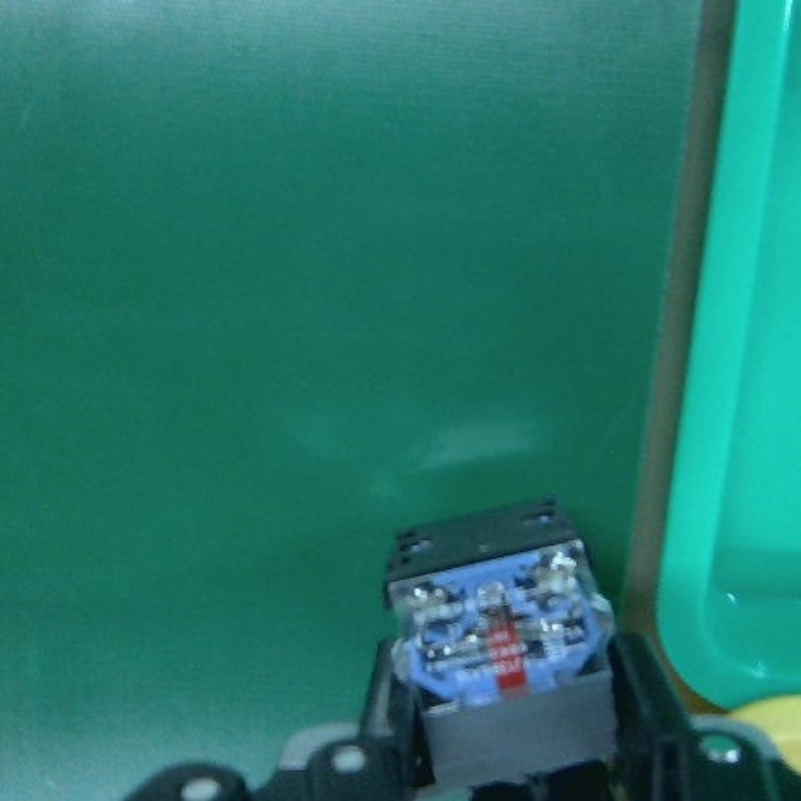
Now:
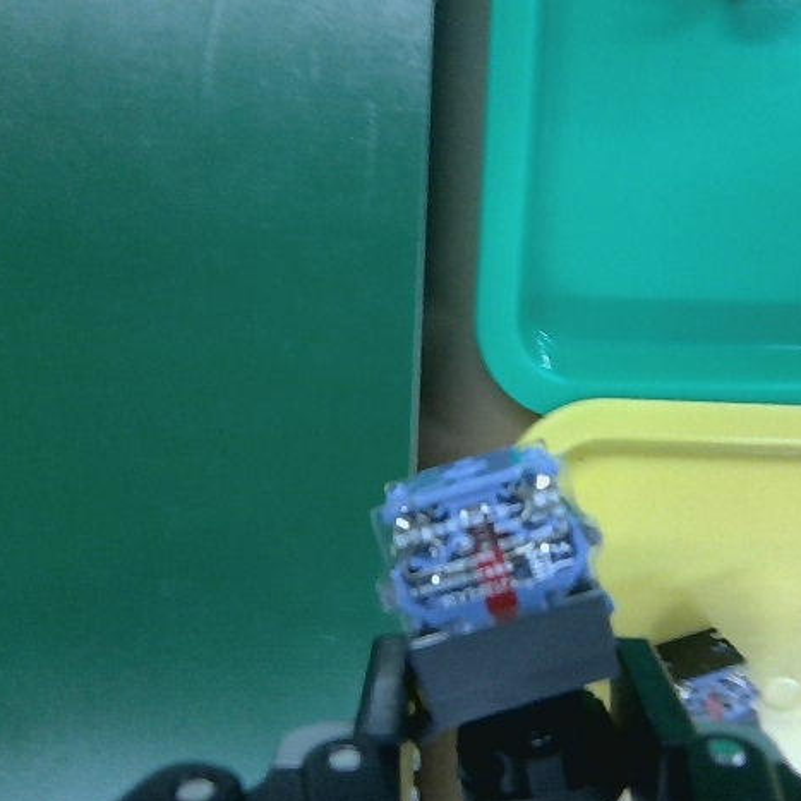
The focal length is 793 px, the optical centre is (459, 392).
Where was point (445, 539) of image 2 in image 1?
moved
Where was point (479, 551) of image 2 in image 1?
moved
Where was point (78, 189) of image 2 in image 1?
[233, 512]
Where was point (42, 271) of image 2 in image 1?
[185, 600]
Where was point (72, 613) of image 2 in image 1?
out of view
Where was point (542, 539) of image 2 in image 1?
moved
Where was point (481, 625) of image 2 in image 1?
moved
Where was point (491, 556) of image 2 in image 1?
moved
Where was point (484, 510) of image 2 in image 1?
moved
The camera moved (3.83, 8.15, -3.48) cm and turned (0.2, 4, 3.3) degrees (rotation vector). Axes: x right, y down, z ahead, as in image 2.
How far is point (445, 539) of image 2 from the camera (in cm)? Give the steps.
Match in image 1: it moved, so can't triangulate
Estimated depth ≈ 14.0 cm
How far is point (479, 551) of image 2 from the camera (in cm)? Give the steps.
Match in image 1: it moved, so can't triangulate
Estimated depth ≈ 13.8 cm
